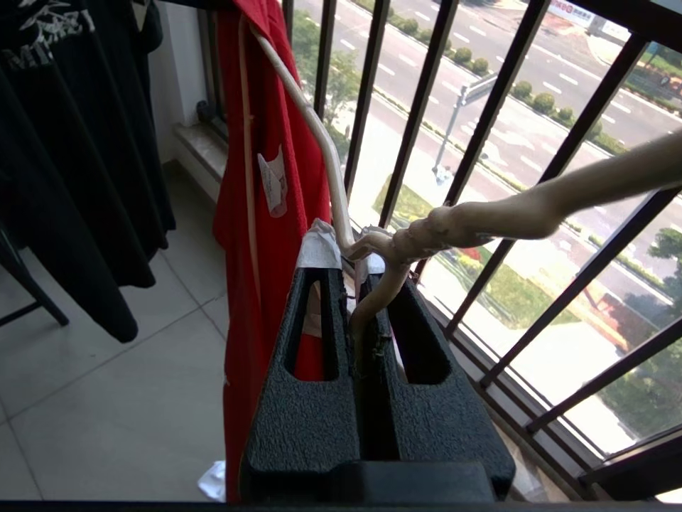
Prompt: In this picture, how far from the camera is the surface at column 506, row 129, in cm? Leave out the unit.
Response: 76.5

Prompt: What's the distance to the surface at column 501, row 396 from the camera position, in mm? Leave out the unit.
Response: 1025

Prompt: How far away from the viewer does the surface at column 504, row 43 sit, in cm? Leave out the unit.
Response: 70.3

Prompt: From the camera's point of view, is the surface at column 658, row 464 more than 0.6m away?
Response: Yep.

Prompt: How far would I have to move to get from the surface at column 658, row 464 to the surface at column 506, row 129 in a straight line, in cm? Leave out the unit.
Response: 62.5

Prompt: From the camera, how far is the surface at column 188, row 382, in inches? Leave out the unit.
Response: 52.2

